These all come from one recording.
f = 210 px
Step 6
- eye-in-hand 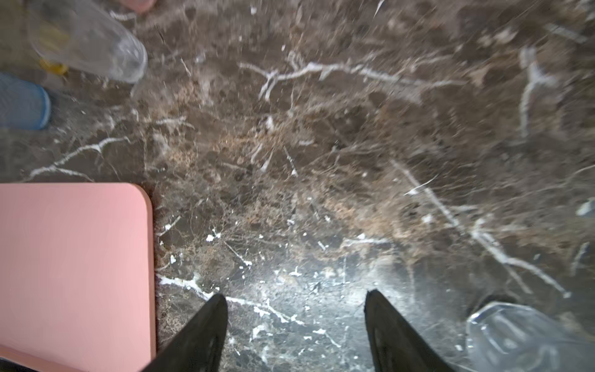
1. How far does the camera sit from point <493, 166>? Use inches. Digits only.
7.2
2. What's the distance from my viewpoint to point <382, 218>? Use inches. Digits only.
7.9
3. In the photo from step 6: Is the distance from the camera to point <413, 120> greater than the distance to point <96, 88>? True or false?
false
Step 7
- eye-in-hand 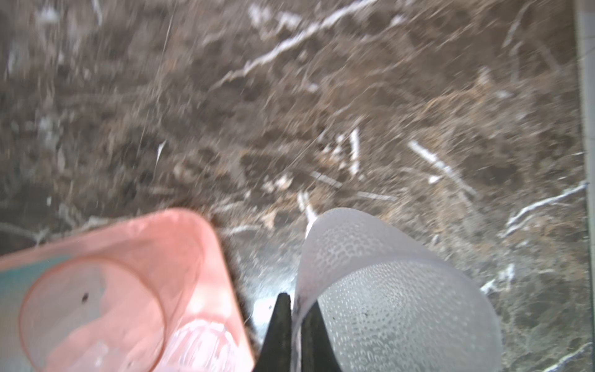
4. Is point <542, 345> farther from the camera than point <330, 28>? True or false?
true
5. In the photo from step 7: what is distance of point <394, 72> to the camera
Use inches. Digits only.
7.5
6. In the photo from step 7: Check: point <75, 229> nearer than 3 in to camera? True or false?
false
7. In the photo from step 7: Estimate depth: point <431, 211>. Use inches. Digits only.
8.0
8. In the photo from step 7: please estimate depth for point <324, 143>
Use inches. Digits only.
7.5
